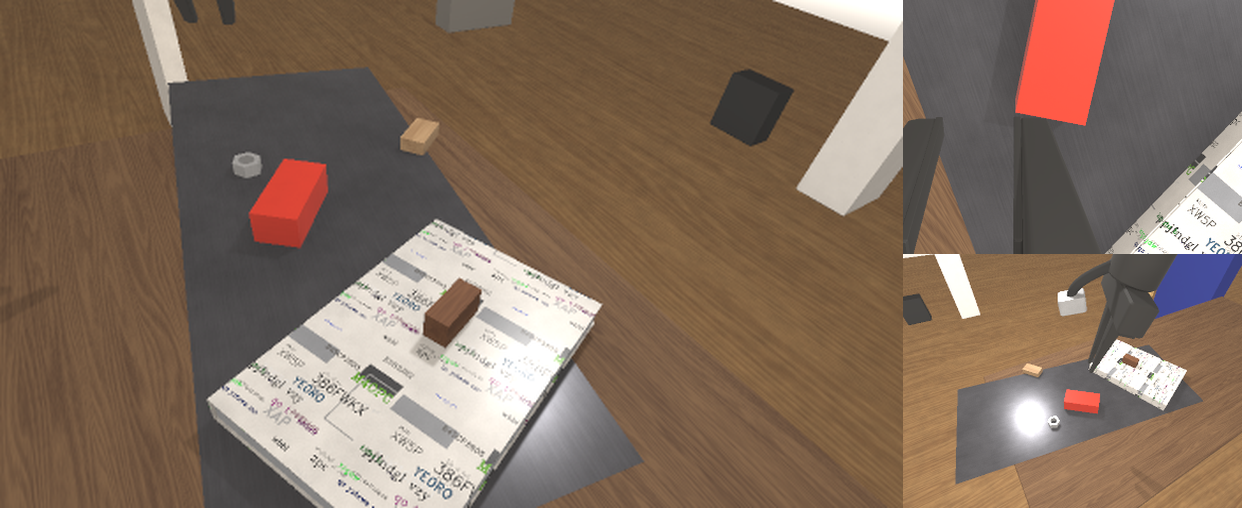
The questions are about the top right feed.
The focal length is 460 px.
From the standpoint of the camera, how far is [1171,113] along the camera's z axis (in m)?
0.317

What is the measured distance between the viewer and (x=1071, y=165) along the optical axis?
31.9 cm

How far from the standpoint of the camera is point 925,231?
12.58 inches

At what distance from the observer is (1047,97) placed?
0.886 ft
